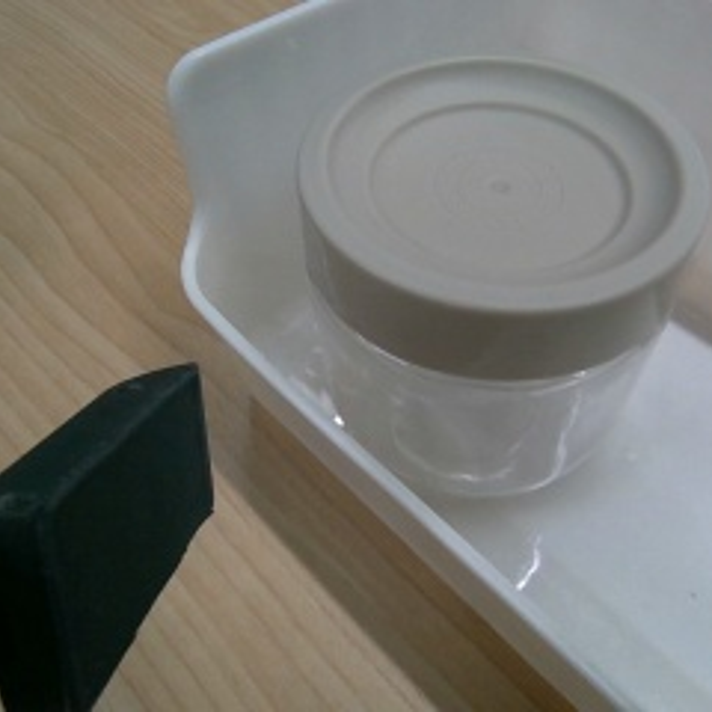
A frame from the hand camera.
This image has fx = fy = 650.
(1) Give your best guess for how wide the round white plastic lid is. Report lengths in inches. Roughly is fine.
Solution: 3 inches
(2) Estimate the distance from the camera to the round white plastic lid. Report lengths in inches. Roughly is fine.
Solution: 5 inches
